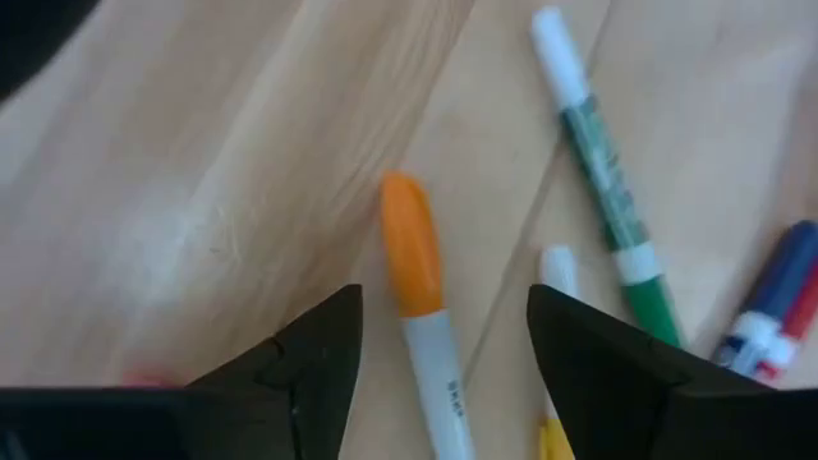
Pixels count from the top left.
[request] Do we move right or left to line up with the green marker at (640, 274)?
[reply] Should be right.
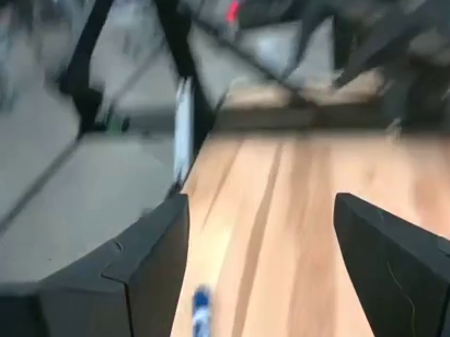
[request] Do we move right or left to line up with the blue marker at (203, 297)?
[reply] Should be left.
